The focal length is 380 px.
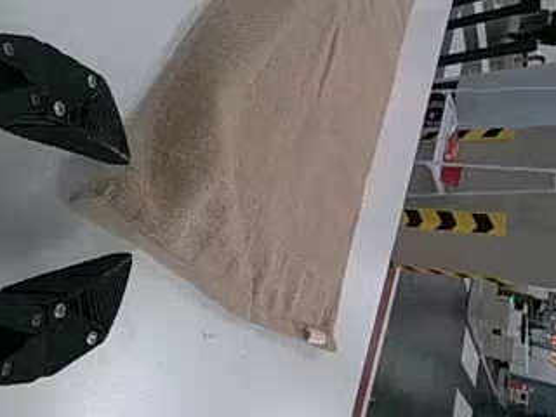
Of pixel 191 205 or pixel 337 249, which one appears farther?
pixel 337 249

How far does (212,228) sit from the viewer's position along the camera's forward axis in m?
0.260

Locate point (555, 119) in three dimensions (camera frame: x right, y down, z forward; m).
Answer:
(1.585, -0.514, 2.206)

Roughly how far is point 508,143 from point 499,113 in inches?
7.71

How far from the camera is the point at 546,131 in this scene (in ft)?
7.332

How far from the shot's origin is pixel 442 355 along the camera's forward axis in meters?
4.812

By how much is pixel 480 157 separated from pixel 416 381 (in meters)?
2.600

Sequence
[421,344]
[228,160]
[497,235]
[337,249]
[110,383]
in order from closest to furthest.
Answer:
[110,383] < [228,160] < [337,249] < [497,235] < [421,344]

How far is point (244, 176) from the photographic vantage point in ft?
0.963

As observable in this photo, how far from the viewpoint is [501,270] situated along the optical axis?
8.085 feet

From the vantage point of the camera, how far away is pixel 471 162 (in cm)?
235.7

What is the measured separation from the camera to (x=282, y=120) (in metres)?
0.328

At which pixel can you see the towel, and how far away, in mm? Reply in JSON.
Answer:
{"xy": [254, 190], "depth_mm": 304}

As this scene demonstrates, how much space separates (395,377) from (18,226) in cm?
364.2

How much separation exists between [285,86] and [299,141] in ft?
0.170

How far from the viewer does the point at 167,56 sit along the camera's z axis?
0.253m

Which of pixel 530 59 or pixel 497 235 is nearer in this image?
pixel 497 235

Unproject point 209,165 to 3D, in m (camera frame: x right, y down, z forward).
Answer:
(-0.046, -0.028, 0.247)
